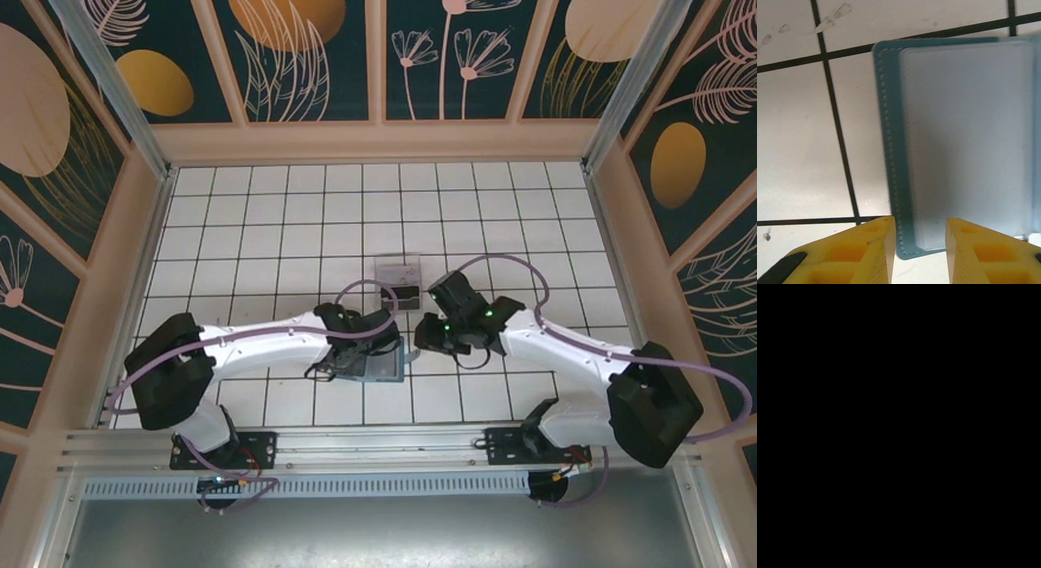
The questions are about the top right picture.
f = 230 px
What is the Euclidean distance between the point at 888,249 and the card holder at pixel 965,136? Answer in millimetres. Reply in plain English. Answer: The actual distance between the point at 888,249 and the card holder at pixel 965,136 is close to 59 mm.
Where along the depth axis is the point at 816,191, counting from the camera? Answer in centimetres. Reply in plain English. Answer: Seen from the camera, the point at 816,191 lies at a depth of 15.5 cm.
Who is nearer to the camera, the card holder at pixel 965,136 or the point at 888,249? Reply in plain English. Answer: Of the card holder at pixel 965,136 and the point at 888,249, the lower depth value goes to the point at 888,249.
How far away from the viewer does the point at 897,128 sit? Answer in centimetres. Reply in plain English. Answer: The point at 897,128 lies at roughly 10.7 cm from the camera.
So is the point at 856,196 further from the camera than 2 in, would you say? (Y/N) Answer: Y.
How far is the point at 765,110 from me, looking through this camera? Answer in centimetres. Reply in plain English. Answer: Seen from the camera, the point at 765,110 lies at a depth of 15.1 cm.
